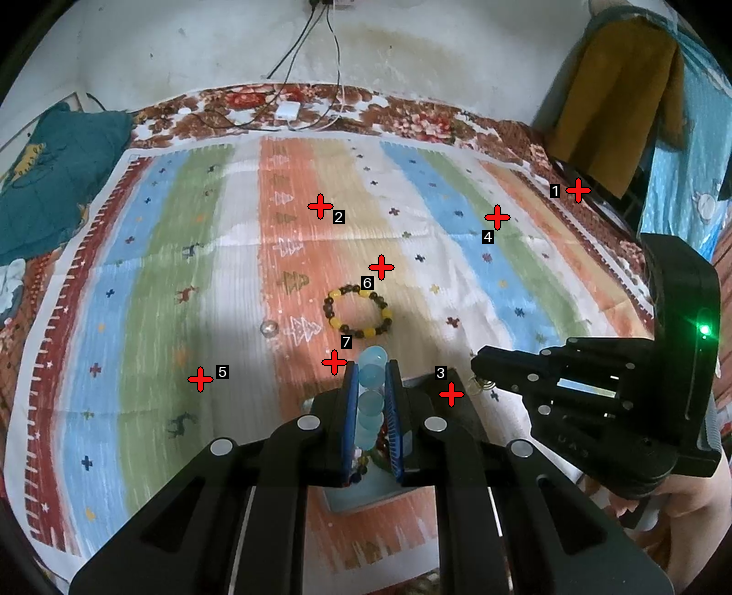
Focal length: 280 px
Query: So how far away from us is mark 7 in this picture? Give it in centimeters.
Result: About 29.0cm
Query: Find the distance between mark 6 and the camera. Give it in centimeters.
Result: About 39.1cm
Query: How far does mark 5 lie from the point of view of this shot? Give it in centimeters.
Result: About 23.7cm
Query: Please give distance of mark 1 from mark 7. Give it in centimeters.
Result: About 123.5cm
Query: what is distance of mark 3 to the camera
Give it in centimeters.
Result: About 23.2cm
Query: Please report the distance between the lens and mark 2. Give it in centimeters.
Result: About 45.2cm
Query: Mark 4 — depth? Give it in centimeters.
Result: About 56.9cm
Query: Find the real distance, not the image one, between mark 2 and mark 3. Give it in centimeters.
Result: About 36.2cm
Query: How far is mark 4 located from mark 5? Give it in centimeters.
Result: About 62.6cm
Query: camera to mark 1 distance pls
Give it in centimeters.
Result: About 89.6cm
